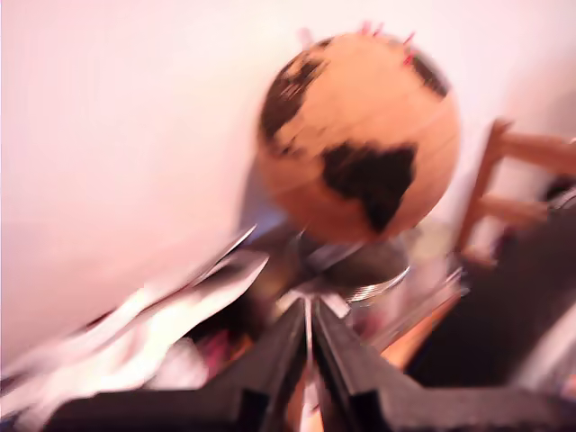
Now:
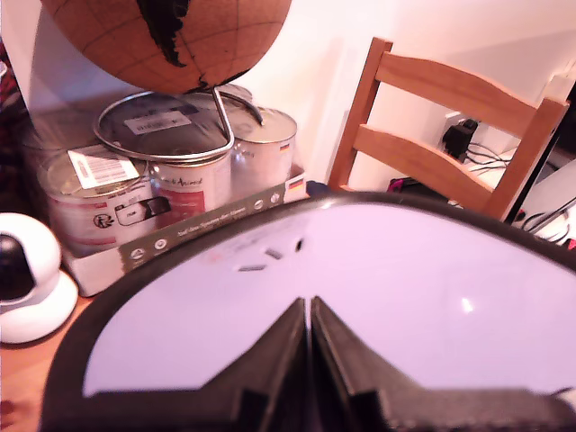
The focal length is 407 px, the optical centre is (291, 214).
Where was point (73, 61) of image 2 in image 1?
[264, 208]
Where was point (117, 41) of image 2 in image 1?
[338, 228]
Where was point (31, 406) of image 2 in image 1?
out of view
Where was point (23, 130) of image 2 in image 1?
hidden
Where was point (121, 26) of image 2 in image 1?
[344, 221]
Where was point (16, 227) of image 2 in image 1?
hidden
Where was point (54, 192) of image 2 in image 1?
hidden
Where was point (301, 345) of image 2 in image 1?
on the gripper
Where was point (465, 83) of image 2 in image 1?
out of view
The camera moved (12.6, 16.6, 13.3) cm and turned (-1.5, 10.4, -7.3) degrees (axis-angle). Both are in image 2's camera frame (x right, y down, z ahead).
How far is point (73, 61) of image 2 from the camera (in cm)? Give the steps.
In image 1: (264, 208)
Lens distortion: small
Corrected for the turn = (264, 208) rotated by (1.5, -10.4, 7.3) degrees = (190, 189)
Parallax in y = 189 − 61 = 128 px
Pixels from centre = 189 − 214 = -25 px
Depth = (focal length × move down − pixels from centre × move ahead) / parallax = (407 × 16.6 − (-25) × 13.3) / 128 = (6756.2 − (-332.5)) / 128 = 7088.7 / 128 = 55.4 cm
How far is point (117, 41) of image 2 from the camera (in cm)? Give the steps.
In image 1: (338, 228)
Lens distortion: small
Corrected for the turn = (338, 228) rotated by (1.5, -10.4, 7.3) degrees = (263, 218)
Parallax in y = 218 − 41 = 177 px
Pixels from centre = 218 − 214 = 4 px
Depth = (focal length × move down − pixels from centre × move ahead) / parallax = (407 × 16.6 − 4 × 13.3) / 177 = (6756.2 − 53.2) / 177 = 6703 / 177 = 37.9 cm
